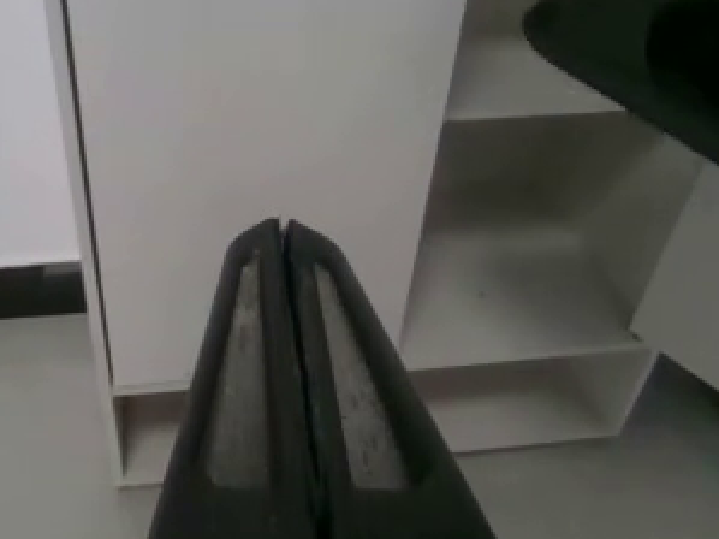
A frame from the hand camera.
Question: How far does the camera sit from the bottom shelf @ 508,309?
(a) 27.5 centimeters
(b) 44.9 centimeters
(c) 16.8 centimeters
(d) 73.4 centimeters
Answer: d

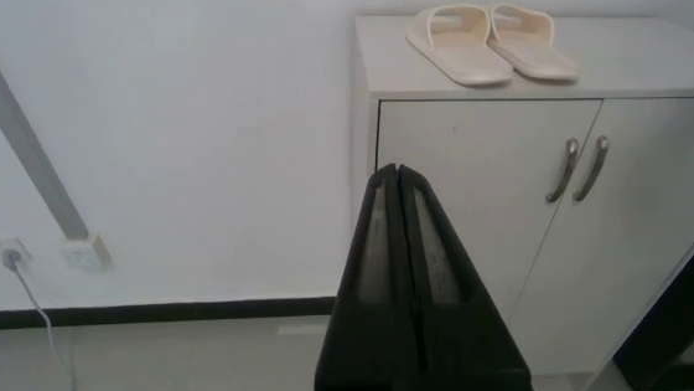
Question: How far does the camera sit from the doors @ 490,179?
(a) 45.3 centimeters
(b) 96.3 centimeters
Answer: a

